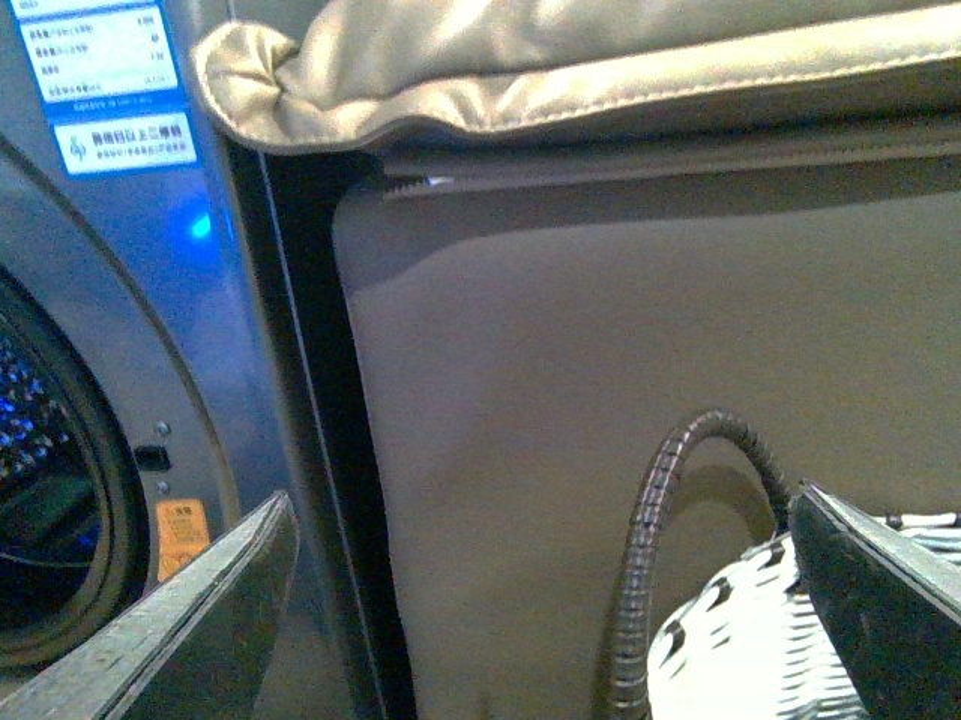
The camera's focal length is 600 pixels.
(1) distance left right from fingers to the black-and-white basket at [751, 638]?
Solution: 114 mm to the right
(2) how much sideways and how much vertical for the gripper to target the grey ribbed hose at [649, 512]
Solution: 47 mm to the right / 70 mm down
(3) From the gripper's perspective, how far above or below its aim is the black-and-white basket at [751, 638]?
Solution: 170 mm down
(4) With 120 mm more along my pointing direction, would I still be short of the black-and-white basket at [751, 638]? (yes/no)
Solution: no
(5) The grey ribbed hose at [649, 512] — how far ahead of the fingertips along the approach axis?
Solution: 71 mm
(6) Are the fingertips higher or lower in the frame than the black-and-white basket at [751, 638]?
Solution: higher
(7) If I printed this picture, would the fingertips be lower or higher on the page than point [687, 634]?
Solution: higher
